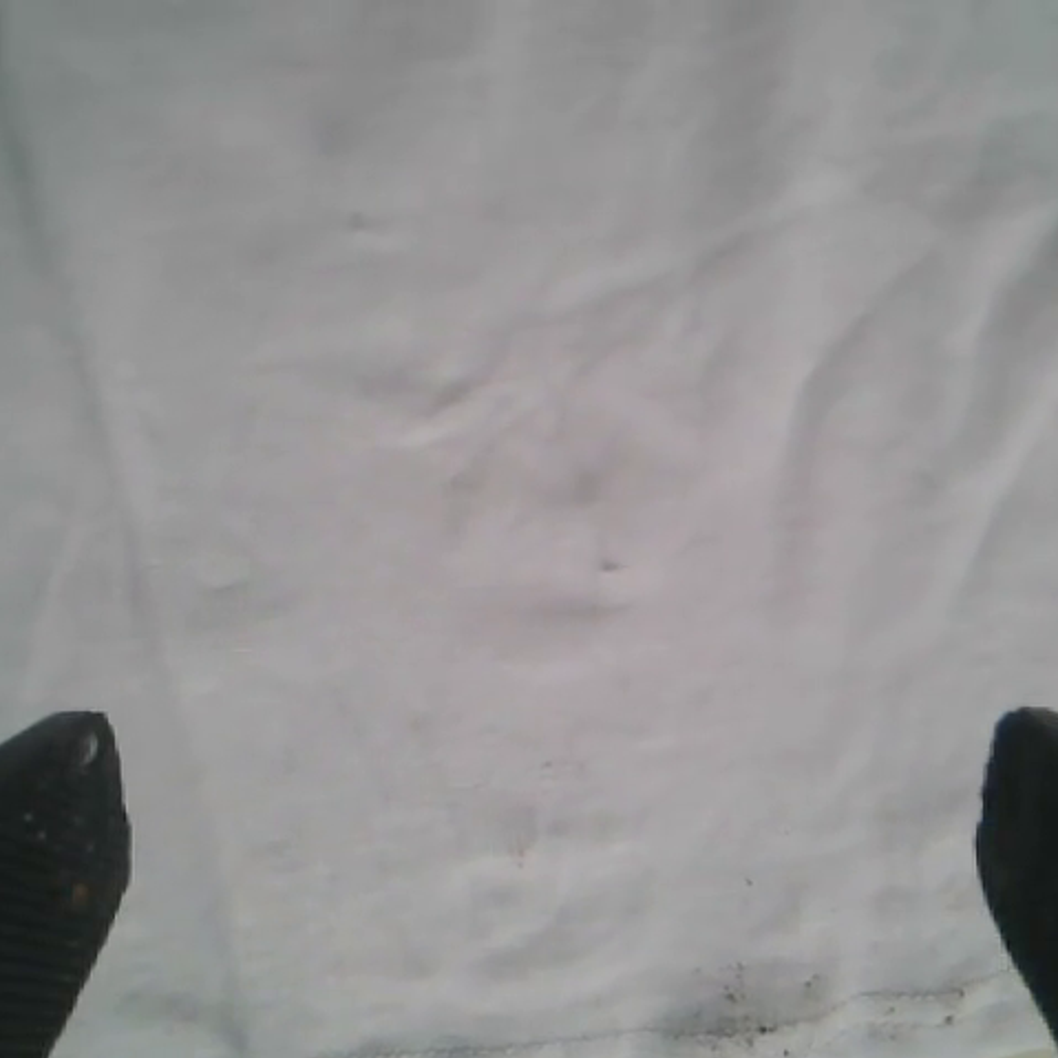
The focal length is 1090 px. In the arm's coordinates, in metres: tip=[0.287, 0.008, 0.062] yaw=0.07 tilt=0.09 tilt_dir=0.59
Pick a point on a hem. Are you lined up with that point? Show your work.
Hem: pixel (774, 1019)
Spot straight below the gripper: (514, 538)
Offset right in the picture ~ 0.058 m
Offset up in the picture ~ -0.108 m
Picture right, in the arm's axes = (cos(yaw), sin(yaw)) = (cos(0.07), sin(0.07)) = (0.998, 0.070)
Picture up, in the arm's axes = (-sin(yaw), cos(yaw)) = (-0.070, 0.998)
Move = offset right * picture right + offset up * picture up = 0.058 * (0.998, 0.070) + (-0.108) * (-0.070, 0.998) = (0.065, -0.104) m
New position = tip + move = (0.287, 0.008) + (0.065, -0.104) = (0.352, -0.096) m
Distance to move = sqrt(0.065**2 + (-0.104)**2) = 0.123 m
Lined up (within 0.02 m)? 0.123 >= 0.02, so no
